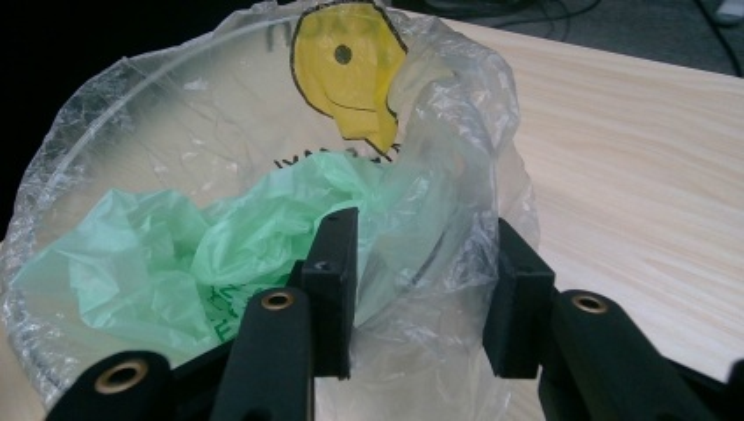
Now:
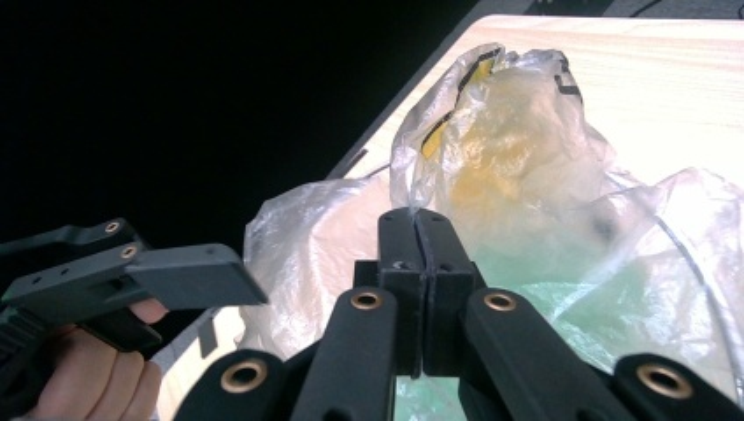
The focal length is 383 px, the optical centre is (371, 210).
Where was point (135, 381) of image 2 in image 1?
out of view
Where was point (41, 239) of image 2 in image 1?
moved
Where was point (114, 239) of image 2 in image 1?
moved
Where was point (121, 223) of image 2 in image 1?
moved
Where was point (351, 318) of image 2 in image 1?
on the gripper
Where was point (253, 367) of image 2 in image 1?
on the gripper
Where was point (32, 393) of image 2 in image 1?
out of view
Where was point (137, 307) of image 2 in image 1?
out of view
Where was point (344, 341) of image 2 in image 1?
on the gripper
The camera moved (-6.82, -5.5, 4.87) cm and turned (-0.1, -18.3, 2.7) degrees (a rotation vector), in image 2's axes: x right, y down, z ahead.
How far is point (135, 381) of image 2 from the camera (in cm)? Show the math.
Same point in image 1: out of view, so can't triangulate
Depth by eye ≈ 18.3 cm
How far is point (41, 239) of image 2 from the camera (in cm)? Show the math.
Same point in image 1: it moved, so can't triangulate
Depth by eye ≈ 14.5 cm
